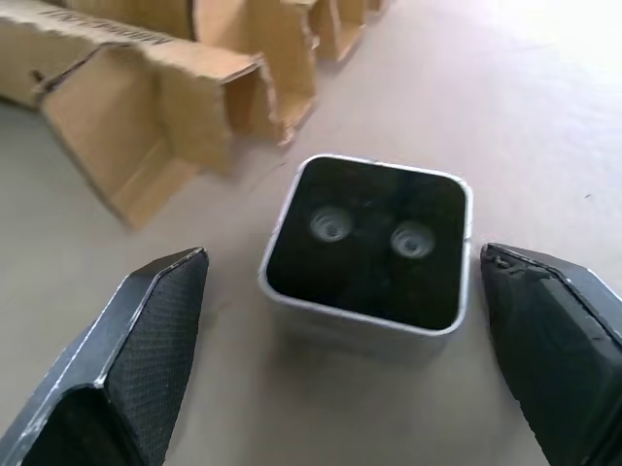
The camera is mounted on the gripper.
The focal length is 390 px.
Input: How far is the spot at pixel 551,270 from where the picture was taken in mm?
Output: 73 millimetres.
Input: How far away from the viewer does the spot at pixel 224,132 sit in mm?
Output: 101 millimetres.
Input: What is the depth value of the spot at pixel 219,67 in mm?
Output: 94 millimetres.
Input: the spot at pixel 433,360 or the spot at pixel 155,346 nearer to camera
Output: The spot at pixel 155,346.
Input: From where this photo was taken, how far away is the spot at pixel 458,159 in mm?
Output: 124 millimetres.
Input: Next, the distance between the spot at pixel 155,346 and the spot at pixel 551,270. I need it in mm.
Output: 75 millimetres.
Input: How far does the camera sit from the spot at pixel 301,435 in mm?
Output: 83 millimetres.
